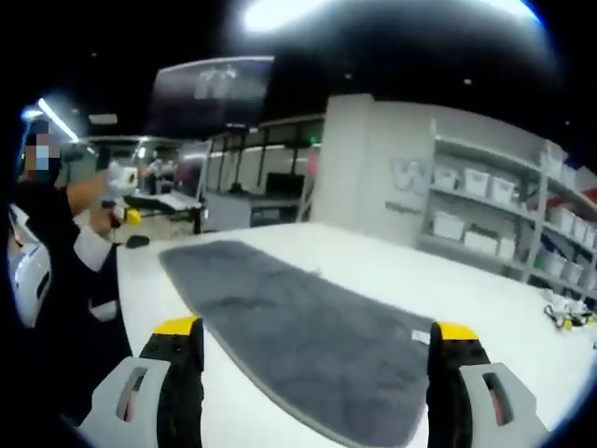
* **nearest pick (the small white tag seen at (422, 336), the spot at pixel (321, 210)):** small white tag seen at (422, 336)
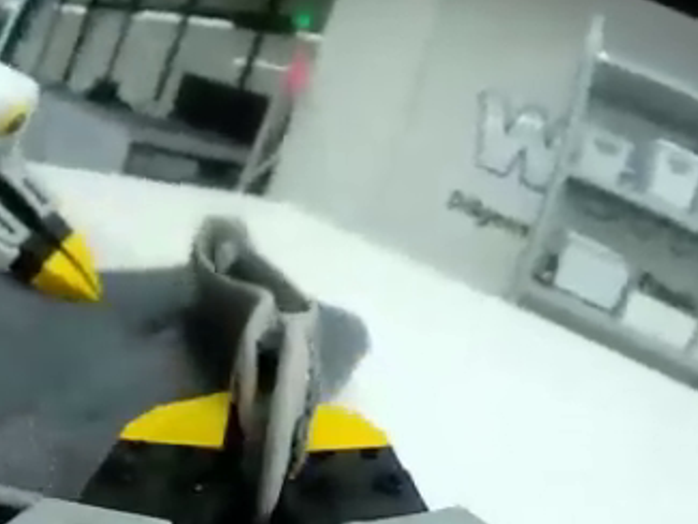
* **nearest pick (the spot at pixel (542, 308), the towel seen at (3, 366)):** towel seen at (3, 366)
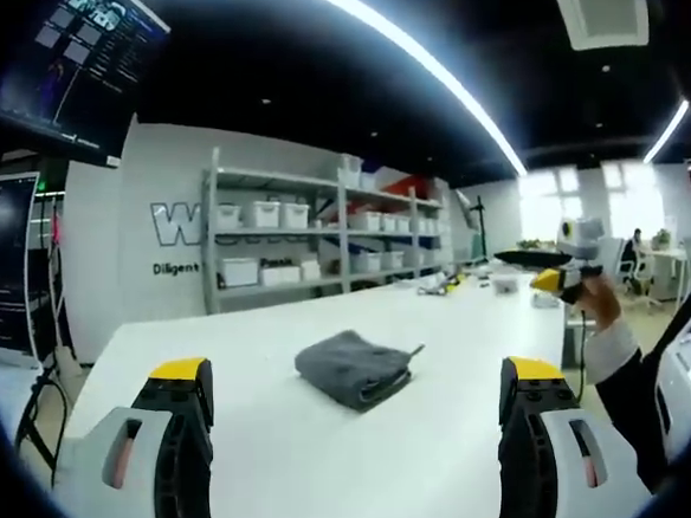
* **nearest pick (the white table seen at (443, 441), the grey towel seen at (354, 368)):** white table
